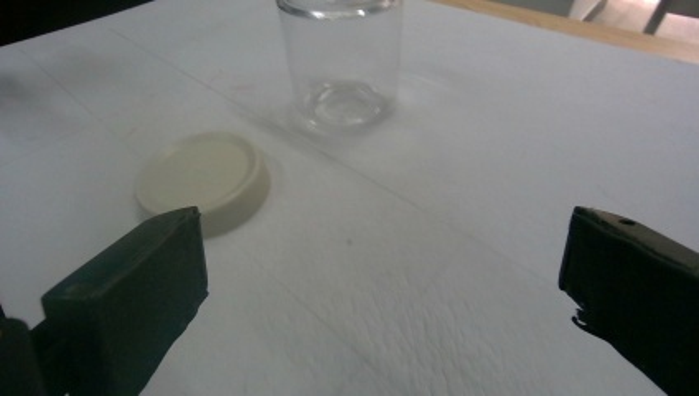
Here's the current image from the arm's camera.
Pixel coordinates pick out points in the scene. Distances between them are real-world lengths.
dist pixel x=599, y=380 to pixel x=531, y=212:
3.8 inches
pixel x=574, y=127 to pixel x=328, y=342 straight line:
9.5 inches
nearer item, pixel x=531, y=212 vs pixel x=328, y=342:
pixel x=328, y=342
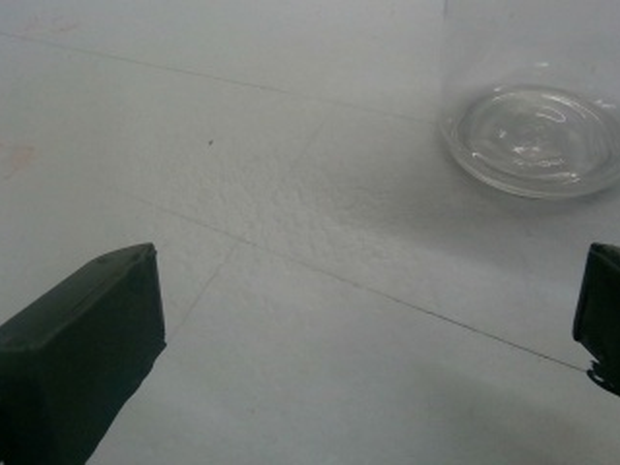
dist pixel x=119, y=66 to pixel x=589, y=316:
11.8 inches
pixel x=394, y=202 to pixel x=258, y=128 straight line:
3.4 inches
nearer item, pixel x=485, y=272 vs pixel x=589, y=316:
pixel x=589, y=316
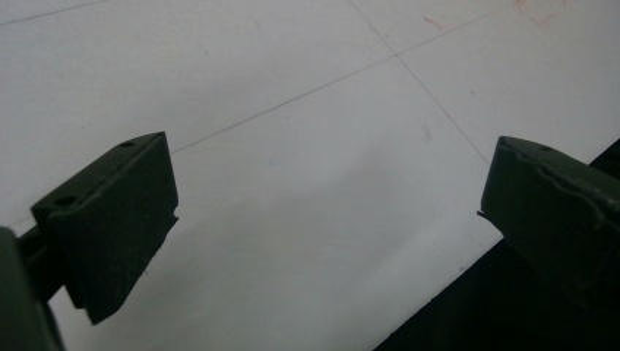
dist pixel x=176, y=130 to pixel x=392, y=211:
4.0 inches
pixel x=91, y=149 to pixel x=69, y=335 straight line:
2.7 inches
nearer item, pixel x=370, y=234 vs pixel x=69, y=335:
pixel x=69, y=335
